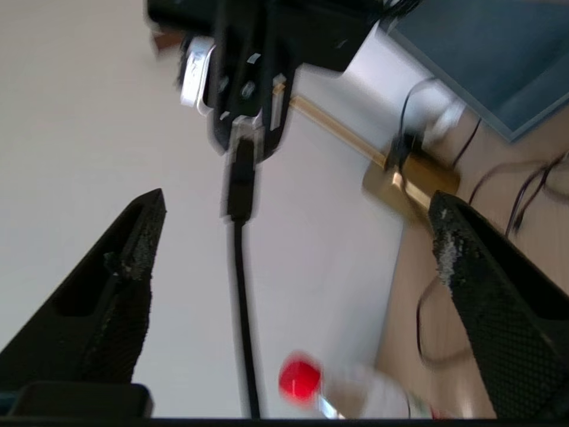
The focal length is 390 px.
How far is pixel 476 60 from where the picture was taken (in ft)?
1.64

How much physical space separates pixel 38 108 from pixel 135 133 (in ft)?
0.38

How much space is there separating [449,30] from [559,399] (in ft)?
1.69

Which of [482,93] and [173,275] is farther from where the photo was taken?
[482,93]

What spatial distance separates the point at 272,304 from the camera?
1.608 ft

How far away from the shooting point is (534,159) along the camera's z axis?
505 mm

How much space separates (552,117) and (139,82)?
0.56m

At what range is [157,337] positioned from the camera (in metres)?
0.41

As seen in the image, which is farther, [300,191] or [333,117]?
[333,117]

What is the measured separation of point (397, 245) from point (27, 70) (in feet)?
1.93

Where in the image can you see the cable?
(240, 266)

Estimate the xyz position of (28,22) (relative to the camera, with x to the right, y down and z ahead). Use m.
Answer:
(-0.338, -0.252, 0.488)

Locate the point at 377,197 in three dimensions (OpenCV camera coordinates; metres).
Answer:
(0.151, -0.026, 0.634)

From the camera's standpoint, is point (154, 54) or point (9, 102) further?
point (154, 54)

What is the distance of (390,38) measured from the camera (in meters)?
0.51

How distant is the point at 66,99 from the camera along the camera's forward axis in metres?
0.47

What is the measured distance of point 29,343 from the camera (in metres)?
0.06

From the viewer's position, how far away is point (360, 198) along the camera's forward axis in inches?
25.80
